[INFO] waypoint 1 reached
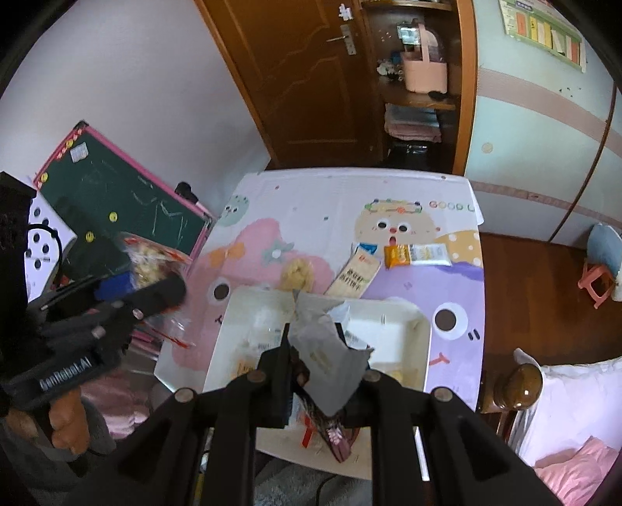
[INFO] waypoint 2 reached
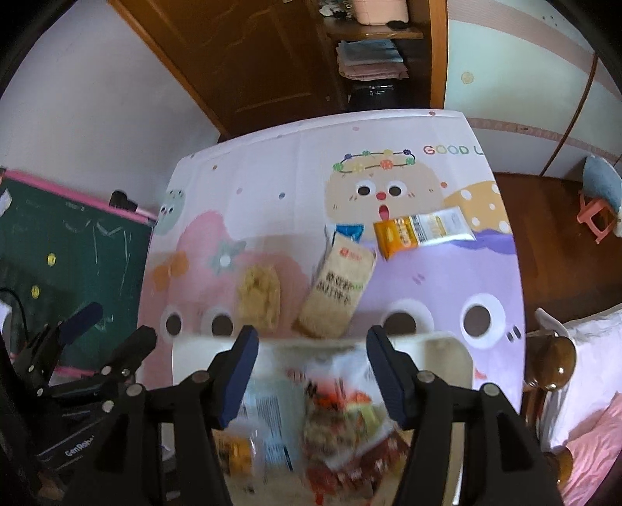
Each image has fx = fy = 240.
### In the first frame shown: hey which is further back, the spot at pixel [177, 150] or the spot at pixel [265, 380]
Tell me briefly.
The spot at pixel [177, 150] is further.

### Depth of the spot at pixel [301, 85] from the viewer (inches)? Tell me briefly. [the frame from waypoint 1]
Depth: 44.5 inches.

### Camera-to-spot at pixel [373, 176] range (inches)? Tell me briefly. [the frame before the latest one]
Maybe 21.6 inches.

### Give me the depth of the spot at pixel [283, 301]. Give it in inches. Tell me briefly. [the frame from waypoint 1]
It's roughly 15.4 inches from the lens.

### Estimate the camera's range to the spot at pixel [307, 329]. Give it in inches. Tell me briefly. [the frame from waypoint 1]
Around 4.5 inches.

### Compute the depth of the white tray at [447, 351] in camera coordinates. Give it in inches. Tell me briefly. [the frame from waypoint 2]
Around 8.0 inches.

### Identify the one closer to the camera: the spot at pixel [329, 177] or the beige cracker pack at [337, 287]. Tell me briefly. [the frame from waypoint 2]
The beige cracker pack at [337, 287] sits closer.

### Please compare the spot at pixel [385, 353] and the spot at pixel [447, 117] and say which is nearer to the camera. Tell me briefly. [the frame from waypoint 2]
The nearer one is the spot at pixel [385, 353].

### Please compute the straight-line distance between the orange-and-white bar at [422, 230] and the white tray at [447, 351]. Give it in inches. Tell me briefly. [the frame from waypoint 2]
I get 5.5 inches.

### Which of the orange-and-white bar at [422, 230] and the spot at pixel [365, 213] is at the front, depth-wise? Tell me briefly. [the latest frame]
the orange-and-white bar at [422, 230]

